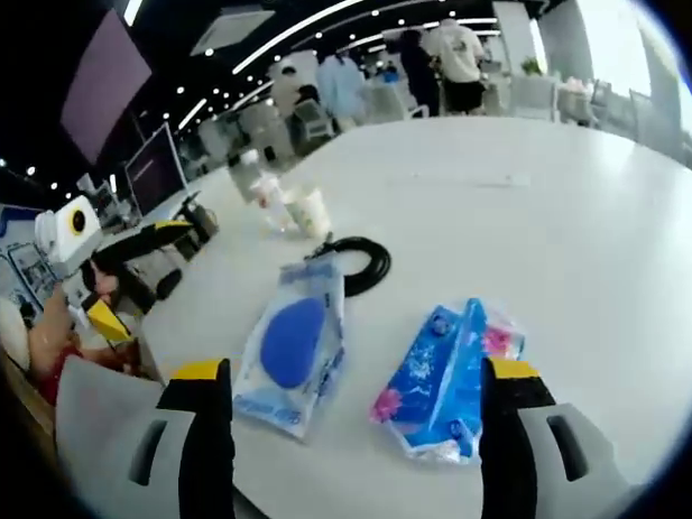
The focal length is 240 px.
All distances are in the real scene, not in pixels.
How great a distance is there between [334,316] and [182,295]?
0.410 meters

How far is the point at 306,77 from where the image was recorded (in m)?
3.167

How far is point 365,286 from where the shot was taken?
286mm

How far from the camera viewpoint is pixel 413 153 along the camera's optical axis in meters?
0.568

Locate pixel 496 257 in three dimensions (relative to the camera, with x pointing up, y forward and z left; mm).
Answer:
(3, 250, -184)

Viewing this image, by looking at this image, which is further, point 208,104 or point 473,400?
point 208,104

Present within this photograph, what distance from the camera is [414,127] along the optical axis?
0.775 meters

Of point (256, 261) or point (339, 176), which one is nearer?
point (256, 261)

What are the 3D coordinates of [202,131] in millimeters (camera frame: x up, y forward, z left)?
(2797, 3987, 3187)

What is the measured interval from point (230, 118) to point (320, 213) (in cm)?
537.6

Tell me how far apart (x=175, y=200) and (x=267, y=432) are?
658mm

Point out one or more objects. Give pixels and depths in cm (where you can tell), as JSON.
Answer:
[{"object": "pouch", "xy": [293, 346], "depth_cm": 24.5}, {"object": "cable", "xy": [360, 262]}]

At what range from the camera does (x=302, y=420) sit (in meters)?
0.177

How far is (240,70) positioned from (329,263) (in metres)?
5.690

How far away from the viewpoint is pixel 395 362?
0.209m

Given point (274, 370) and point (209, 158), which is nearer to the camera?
point (274, 370)

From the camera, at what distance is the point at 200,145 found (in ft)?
13.457

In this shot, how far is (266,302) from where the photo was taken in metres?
0.334
